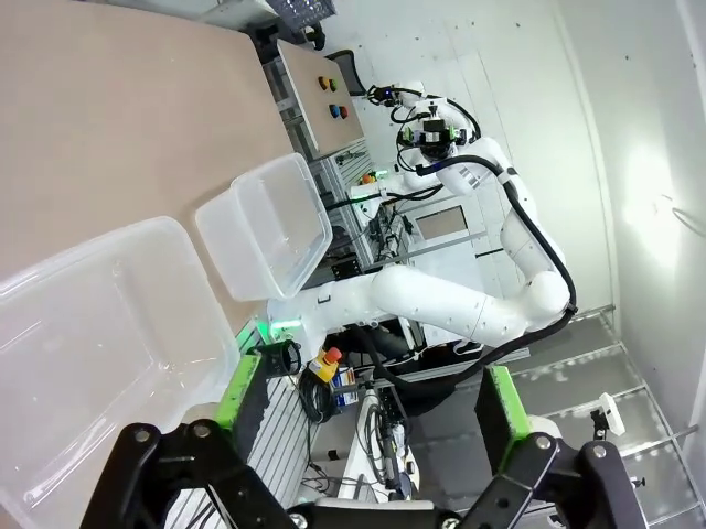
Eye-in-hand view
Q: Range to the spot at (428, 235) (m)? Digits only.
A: 2.640
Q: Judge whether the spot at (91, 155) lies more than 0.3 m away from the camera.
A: Yes.
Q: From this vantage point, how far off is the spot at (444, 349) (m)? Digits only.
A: 2.102
